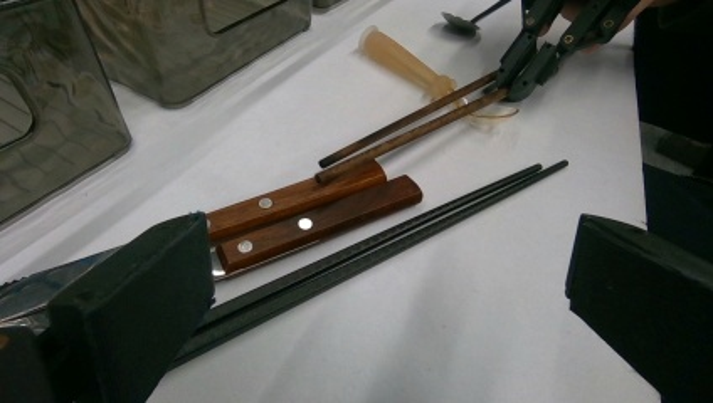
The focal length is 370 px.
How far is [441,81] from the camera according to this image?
0.249 meters

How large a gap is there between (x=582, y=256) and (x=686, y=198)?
0.331m

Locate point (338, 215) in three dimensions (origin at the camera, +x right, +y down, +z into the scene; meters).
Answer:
(-0.008, 0.006, 0.164)

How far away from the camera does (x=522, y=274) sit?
167 mm

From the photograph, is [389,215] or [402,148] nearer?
[389,215]

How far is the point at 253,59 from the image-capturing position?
24.9 cm

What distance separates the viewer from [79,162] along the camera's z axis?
0.540ft

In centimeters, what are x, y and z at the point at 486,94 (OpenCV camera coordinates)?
(8.9, -7.3, 24.8)

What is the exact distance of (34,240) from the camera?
0.147 metres

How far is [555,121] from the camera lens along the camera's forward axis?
25.6 centimetres

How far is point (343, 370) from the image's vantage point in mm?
130

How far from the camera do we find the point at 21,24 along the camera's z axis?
124 mm

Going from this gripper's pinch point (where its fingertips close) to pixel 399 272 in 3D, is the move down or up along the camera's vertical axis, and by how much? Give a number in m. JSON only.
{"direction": "down", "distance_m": 0.024}

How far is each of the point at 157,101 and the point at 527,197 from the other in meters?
0.217

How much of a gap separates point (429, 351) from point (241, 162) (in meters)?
0.128

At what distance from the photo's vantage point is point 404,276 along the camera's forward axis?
0.519 ft

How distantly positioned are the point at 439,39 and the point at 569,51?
11.1 cm

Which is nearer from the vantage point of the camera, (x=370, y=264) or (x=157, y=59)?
(x=370, y=264)

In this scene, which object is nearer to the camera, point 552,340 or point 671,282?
point 671,282

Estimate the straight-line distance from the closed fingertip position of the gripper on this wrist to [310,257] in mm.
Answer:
56

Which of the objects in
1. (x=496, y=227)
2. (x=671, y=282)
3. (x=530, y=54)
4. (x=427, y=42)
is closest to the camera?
(x=671, y=282)

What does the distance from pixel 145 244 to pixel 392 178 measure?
0.426 feet

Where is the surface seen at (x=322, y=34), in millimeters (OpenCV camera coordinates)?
(-28, -135, 293)

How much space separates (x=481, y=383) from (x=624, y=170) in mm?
179

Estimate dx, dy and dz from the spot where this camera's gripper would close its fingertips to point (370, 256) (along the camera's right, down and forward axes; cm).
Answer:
(-0.3, 1.7, 4.8)

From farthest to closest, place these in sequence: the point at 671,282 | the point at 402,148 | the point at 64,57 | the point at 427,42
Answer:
the point at 427,42
the point at 402,148
the point at 64,57
the point at 671,282

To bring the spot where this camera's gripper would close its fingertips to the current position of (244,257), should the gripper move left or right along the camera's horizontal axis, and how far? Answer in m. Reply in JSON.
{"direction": "left", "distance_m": 0.054}
